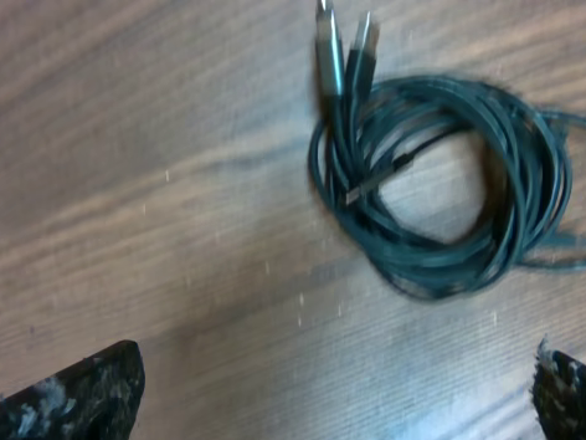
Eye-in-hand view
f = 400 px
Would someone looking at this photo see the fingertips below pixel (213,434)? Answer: no
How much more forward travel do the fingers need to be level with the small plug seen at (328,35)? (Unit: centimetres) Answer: 10
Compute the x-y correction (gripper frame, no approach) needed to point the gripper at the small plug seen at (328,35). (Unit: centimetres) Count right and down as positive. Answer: (-1, -7)
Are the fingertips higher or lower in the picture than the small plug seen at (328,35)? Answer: lower
